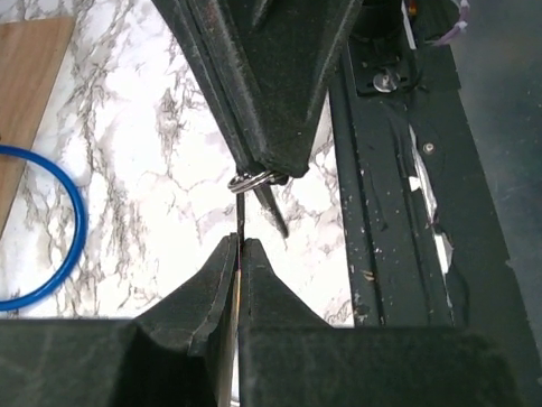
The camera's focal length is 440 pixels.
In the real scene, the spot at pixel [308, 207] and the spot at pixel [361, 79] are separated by 17 centimetres, point to point.
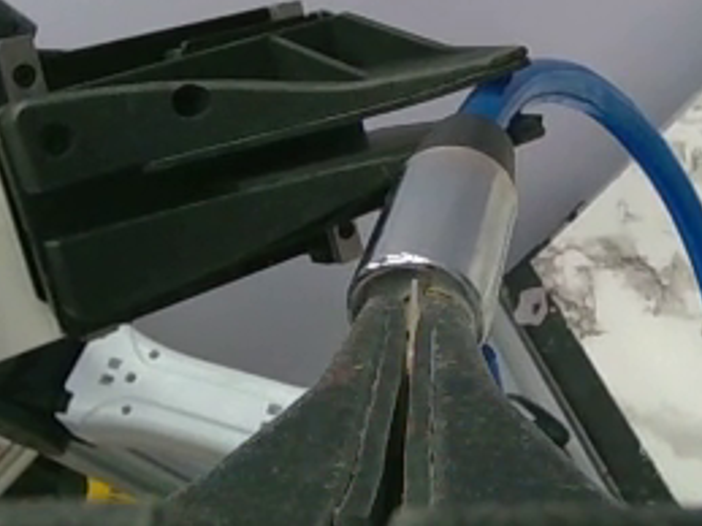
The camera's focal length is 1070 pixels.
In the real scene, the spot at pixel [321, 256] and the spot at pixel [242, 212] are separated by 6 centimetres, point to point.
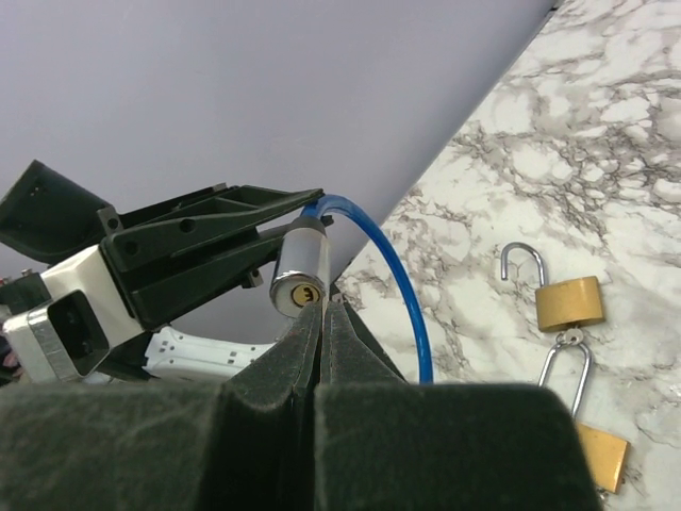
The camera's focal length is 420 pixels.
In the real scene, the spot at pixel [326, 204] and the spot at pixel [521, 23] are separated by 76 centimetres, point to point.
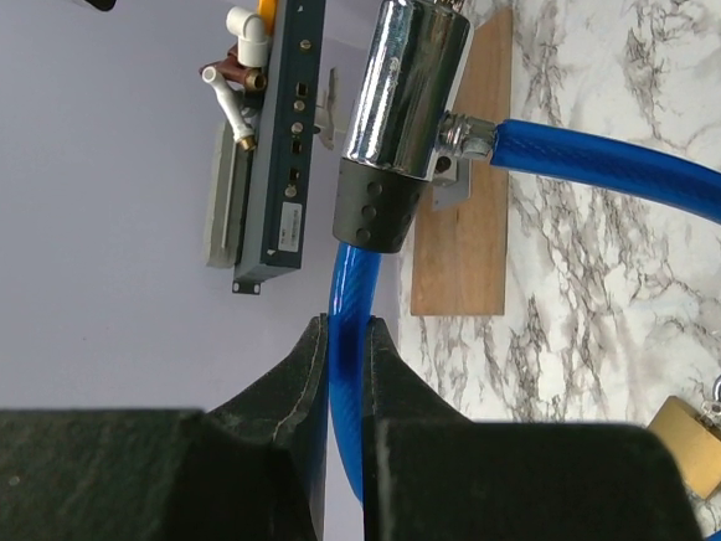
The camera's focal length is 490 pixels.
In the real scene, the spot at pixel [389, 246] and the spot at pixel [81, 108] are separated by 78 centimetres, point to point.
